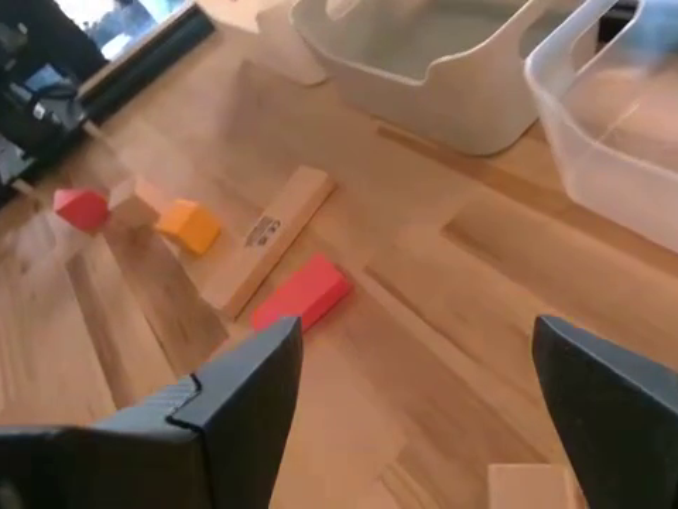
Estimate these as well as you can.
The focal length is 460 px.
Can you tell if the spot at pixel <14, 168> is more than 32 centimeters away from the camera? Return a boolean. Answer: True
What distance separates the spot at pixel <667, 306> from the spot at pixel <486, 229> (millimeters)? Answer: My estimate is 102 millimeters.
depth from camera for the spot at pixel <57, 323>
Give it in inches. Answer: 16.0 inches from the camera.
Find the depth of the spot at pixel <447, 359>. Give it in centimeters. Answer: It's roughly 23.4 centimeters from the lens.
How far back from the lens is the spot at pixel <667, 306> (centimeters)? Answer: 20.0 centimeters.
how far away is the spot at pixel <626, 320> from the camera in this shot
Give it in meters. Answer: 0.205 meters or so.
